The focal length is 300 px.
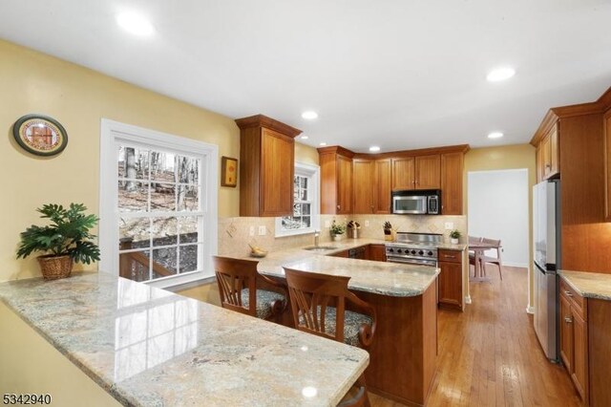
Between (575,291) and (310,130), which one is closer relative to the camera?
(575,291)

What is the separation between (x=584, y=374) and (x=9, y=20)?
414 centimetres

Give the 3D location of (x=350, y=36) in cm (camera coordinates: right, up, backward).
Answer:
(26, 94, -167)

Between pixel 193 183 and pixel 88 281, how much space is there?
132 centimetres

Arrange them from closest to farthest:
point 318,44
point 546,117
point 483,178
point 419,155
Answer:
point 318,44
point 546,117
point 419,155
point 483,178

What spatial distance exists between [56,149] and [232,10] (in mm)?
1491

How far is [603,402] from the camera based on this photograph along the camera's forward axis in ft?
6.33

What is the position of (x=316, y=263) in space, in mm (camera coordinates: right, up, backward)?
(102, -557, -2756)

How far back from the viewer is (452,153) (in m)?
4.52

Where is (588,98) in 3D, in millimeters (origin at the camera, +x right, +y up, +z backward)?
(2425, 896, -2531)

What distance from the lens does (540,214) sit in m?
2.89

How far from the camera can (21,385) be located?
1667 mm

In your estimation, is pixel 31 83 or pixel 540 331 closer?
pixel 31 83

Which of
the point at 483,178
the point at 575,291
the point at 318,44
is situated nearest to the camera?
the point at 318,44

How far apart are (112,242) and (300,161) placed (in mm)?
2633

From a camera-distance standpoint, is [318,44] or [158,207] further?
[158,207]

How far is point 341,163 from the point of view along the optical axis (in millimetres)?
4820

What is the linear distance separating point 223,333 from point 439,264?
3894 mm

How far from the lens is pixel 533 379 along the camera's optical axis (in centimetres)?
246

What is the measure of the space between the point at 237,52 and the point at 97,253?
1581mm

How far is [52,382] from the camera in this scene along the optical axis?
4.92ft

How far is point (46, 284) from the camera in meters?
1.73

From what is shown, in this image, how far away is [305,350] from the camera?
3.24ft
